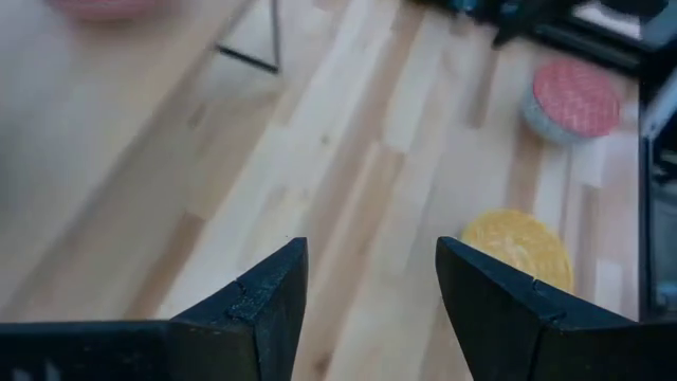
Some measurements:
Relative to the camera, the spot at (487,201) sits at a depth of 17 in.
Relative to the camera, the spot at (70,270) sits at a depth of 13 in.
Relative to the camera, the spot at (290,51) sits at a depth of 19 in.
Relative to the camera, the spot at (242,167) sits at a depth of 16 in.
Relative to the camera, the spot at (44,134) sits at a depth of 9 in.
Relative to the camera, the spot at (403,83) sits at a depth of 20 in.
